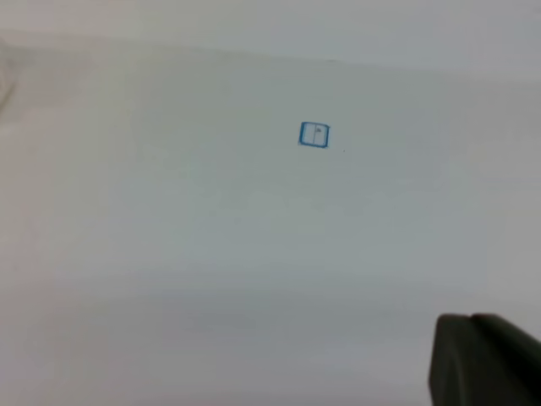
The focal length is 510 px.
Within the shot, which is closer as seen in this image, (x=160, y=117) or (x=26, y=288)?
(x=26, y=288)

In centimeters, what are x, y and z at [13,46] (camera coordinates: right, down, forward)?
(-22.9, -15.9, 48.0)

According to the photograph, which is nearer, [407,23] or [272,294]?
[272,294]

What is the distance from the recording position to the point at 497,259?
1.169 ft

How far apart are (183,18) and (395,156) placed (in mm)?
252

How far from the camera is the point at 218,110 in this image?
44.5cm

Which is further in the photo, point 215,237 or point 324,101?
point 324,101

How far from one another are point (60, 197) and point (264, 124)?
178 mm

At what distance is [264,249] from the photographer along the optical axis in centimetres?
33.3

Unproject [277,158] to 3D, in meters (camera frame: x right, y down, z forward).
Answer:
(0.013, -0.047, 0.407)

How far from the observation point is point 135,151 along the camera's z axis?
15.31 inches

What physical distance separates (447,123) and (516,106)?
9.4cm

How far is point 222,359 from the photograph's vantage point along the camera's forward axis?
0.894ft

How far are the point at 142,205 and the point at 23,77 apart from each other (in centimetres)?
19.3

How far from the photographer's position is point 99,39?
0.509 metres

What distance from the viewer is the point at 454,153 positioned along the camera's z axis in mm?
443

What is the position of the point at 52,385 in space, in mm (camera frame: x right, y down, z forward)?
(-101, 81, 251)

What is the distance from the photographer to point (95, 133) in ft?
1.310

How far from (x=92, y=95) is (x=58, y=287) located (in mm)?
206

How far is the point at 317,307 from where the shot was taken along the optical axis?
0.306 metres

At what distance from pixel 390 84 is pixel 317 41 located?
86mm
